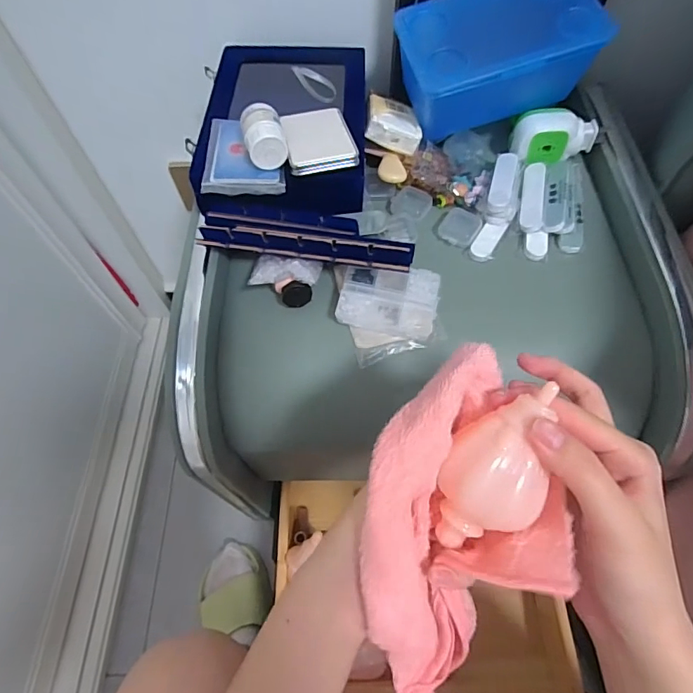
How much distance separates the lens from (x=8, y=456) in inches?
23.07

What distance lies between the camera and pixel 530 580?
195mm

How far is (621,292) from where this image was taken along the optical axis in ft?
1.32

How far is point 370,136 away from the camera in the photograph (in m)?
0.43

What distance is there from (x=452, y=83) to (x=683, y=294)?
266 millimetres

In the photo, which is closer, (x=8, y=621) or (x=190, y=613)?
(x=8, y=621)

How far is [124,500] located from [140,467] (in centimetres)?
5.9

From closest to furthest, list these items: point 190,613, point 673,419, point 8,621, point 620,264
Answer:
point 673,419 < point 620,264 < point 8,621 < point 190,613

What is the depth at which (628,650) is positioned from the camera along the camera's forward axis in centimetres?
20.5

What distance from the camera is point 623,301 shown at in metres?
0.40

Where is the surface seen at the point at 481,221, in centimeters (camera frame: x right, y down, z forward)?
(12.8, -12.0, 43.0)

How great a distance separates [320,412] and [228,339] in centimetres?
10.7

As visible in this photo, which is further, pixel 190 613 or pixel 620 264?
pixel 190 613

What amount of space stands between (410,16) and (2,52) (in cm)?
42.7

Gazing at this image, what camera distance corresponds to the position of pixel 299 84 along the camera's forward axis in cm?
48.1

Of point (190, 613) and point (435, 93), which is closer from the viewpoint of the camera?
point (435, 93)

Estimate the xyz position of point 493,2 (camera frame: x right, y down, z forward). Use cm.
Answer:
(13.0, -30.4, 39.5)

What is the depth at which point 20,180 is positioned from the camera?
21.75 inches

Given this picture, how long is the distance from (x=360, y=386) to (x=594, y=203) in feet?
0.97

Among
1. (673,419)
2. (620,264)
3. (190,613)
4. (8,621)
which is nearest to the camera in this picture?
(673,419)

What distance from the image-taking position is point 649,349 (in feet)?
1.27

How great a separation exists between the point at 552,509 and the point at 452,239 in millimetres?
277

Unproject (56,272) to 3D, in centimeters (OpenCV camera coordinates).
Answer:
(-42.5, -10.9, 65.0)
